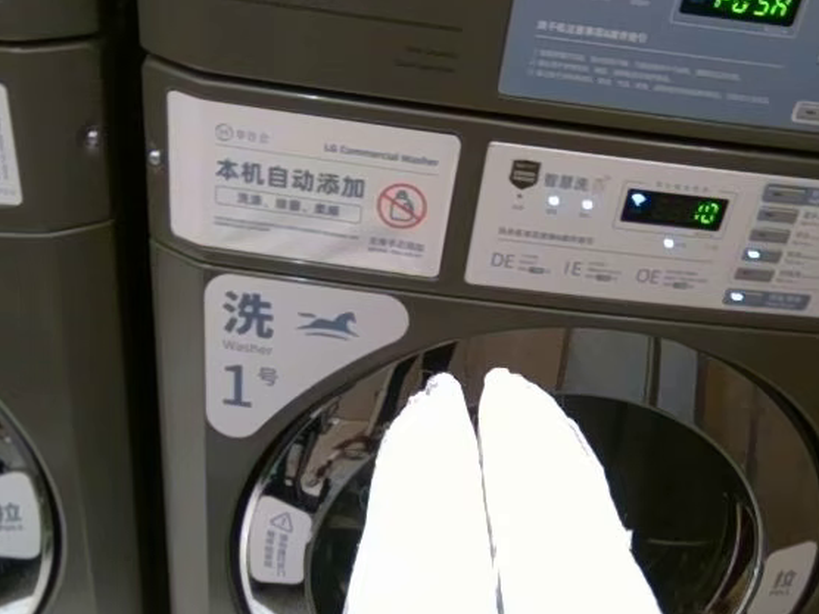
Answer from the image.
From the camera's view, is it untrue that the drying-instruction label at column 296, row 187 is not to the left of the blue label at column 696, row 25? Answer in JSON.
Answer: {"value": "yes"}
When handing tools across in bottom-to-top image order, which of the drying-instruction label at column 296, row 187 or the blue label at column 696, row 25 passes over last? Answer in JSON.
Answer: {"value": "the blue label"}
Which side of the blue label at column 696, row 25 needs a block so the drying-instruction label at column 296, row 187 can't slide sideways into it, left or right, from the camera's view? Answer in JSON.
Answer: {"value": "left"}
